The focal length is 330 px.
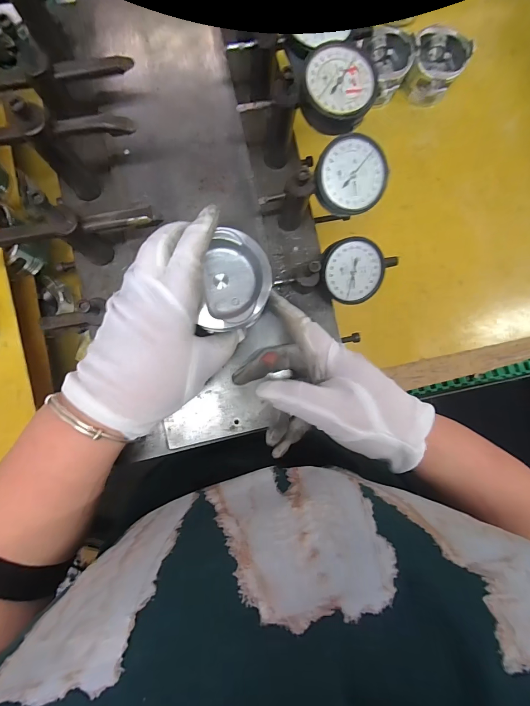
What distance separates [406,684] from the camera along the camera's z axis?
0.343ft

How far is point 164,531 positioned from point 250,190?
0.890 feet

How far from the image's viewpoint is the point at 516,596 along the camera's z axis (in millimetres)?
117

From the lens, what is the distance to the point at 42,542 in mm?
200

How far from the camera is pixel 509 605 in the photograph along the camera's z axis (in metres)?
0.115

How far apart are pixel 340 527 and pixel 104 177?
32.4 centimetres

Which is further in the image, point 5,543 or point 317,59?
point 317,59

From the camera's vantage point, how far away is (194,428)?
282 mm

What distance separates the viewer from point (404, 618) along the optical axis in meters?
0.114

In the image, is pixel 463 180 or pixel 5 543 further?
pixel 463 180

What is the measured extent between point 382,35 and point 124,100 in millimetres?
359

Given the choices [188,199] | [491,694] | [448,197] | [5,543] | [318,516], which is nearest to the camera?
[491,694]

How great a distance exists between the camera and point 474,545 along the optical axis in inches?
5.32

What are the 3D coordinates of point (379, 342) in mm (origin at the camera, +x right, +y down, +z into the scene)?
(165, -15, 474)

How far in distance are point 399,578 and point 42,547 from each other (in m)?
0.204

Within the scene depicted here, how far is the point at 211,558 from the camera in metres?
0.137

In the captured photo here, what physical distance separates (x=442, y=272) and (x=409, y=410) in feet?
1.069

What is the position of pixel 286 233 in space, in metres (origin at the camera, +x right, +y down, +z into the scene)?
(0.020, -0.110, 0.304)

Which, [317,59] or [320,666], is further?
[317,59]

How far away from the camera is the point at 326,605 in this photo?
11.7 centimetres

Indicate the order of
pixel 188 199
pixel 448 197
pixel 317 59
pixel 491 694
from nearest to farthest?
pixel 491 694 → pixel 317 59 → pixel 188 199 → pixel 448 197

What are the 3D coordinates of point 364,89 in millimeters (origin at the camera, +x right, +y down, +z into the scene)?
(70, -188, 235)

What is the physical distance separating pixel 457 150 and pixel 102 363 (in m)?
0.551
